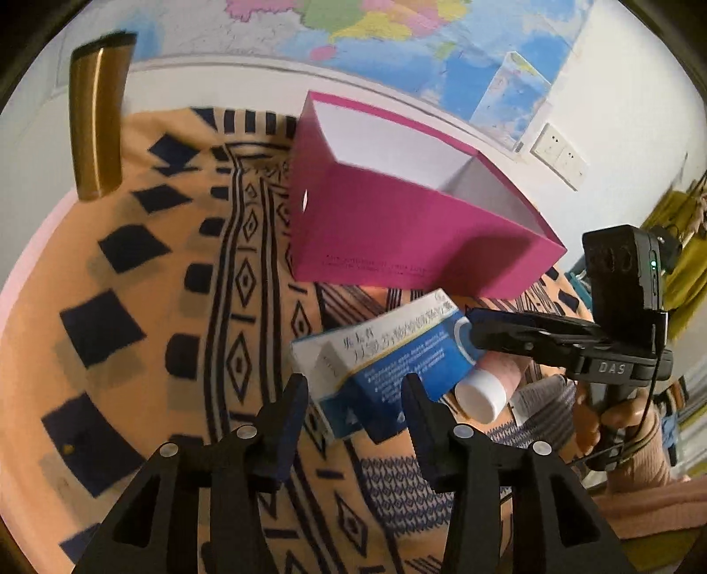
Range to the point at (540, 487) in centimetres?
Around 4.7 cm
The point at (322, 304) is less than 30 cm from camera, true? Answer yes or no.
Yes
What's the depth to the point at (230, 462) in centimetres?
Around 6.2 cm
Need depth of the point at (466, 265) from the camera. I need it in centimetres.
Around 23.3 cm
